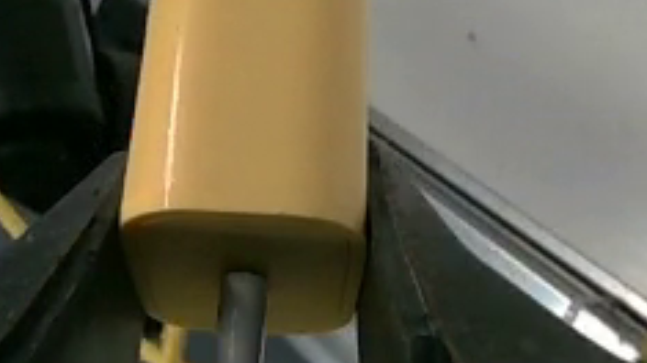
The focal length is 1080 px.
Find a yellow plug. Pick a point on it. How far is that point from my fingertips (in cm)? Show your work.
Where the fingertips would meet: pixel (250, 180), depth: about 14.9 cm
Yellow plug: pixel (246, 169), depth: about 11.5 cm
Ahead = object depth - fingertip depth = 11.5 - 14.9 = -3.4 cm
Right of the fingertips: about 0.1 cm
Down from the fingertips: about -0.5 cm
Distance = sqrt(ahead^2 + right^2 + down^2) = sqrt((-3.4)^2 + 0.1^2 + (-0.5)^2) = 3.4 cm
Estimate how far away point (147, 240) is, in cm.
11.8
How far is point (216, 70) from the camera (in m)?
0.12
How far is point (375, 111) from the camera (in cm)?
44.6
